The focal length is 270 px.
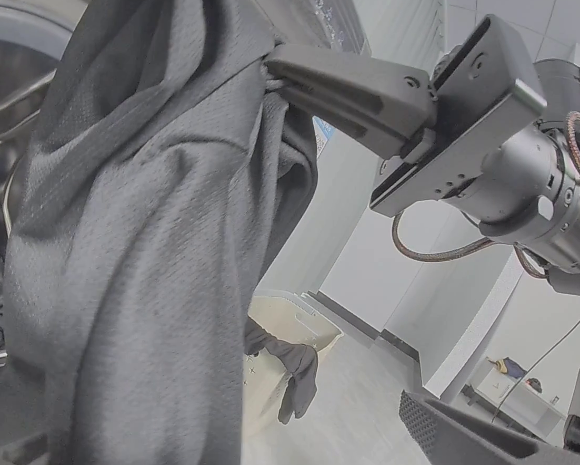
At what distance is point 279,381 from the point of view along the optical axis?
0.515 meters

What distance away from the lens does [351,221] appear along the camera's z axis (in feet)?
7.961

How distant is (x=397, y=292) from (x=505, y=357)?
1.130m

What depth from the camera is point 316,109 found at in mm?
122

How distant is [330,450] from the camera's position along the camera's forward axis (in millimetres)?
733

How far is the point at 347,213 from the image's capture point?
88.74 inches

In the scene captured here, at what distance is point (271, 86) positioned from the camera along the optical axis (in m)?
0.110

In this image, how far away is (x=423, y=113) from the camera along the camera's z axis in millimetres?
100

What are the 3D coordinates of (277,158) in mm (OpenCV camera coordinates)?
(-5, -31, 112)

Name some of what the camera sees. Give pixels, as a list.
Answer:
- garment (150, 258)

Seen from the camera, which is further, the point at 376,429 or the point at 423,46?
the point at 423,46

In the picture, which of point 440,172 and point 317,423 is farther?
point 317,423

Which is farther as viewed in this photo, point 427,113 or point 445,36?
point 445,36

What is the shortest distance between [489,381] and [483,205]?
2.667 m

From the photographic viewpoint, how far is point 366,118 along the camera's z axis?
115 mm

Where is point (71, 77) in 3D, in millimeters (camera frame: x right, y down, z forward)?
(-83, -63, 80)

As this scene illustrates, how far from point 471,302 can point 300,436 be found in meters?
1.566

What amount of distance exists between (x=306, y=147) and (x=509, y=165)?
9.3cm
